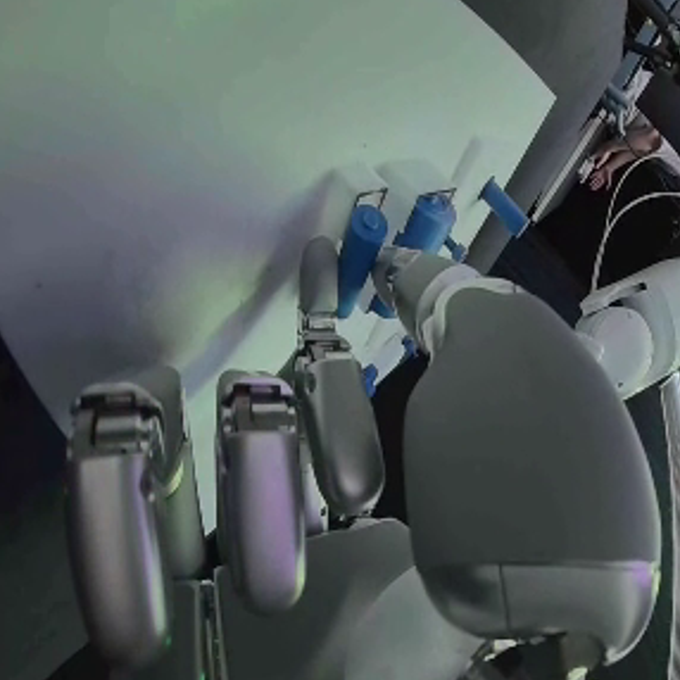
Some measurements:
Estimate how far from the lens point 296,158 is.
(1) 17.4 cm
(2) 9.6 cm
(2)

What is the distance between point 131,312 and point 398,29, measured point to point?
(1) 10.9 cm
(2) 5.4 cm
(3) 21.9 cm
(1)

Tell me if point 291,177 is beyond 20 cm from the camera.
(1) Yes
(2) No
(2)

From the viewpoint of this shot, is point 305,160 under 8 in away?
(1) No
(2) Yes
(2)

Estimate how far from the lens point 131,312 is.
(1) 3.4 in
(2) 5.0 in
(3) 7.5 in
(1)

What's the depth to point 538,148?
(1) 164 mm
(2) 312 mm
(2)

